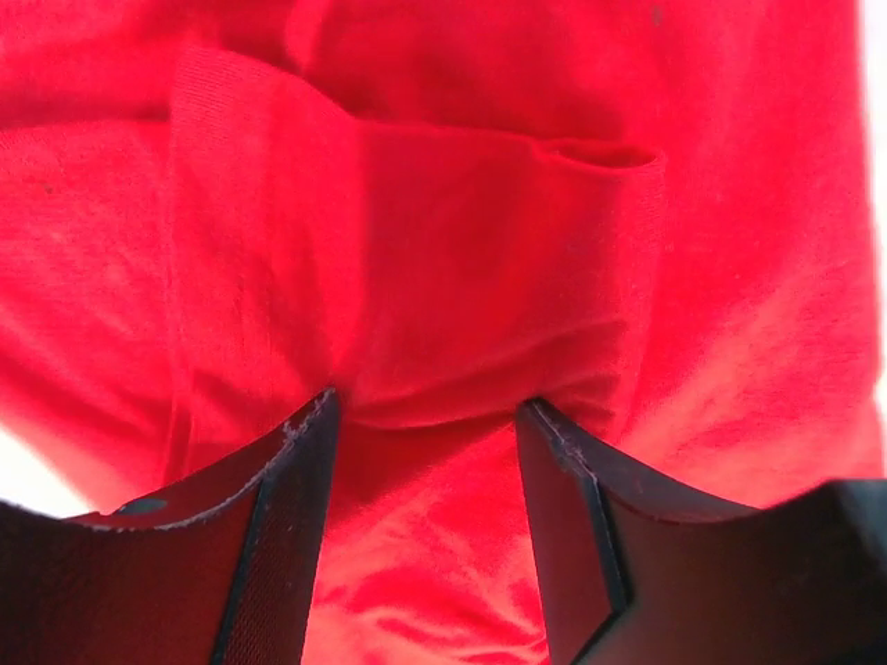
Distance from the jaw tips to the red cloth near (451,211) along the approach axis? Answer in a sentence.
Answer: For the fingertips to be even with the red cloth near (451,211), the arm must advance 0.018 metres.
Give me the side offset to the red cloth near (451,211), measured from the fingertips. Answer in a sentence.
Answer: The lateral offset of the red cloth near (451,211) from the gripper fingertips is 0.005 metres to the right.
